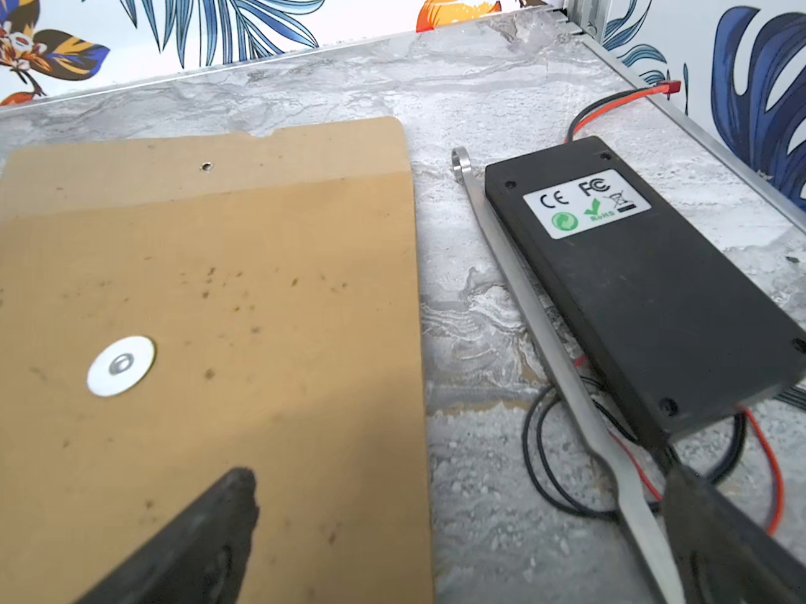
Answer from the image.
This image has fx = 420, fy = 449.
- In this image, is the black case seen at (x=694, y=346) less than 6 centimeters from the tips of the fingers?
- no
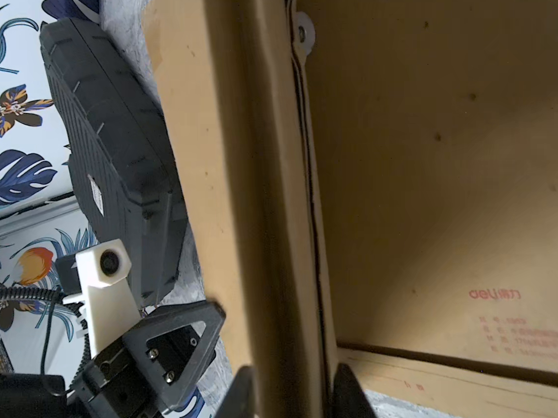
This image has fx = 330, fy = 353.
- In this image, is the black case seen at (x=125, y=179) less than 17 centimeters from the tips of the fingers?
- no
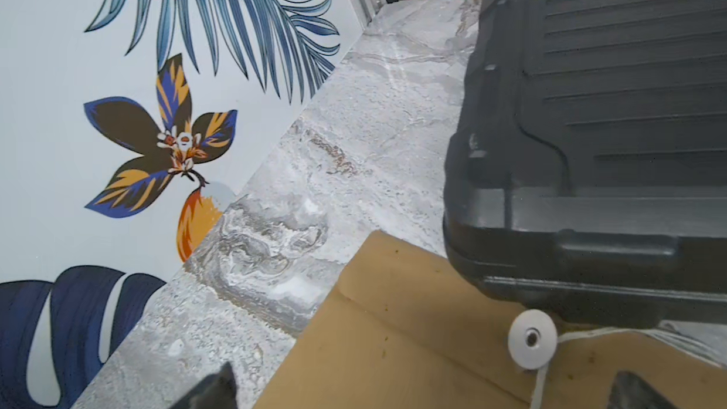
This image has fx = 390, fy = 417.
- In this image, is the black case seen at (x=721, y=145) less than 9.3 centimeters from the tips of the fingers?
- no
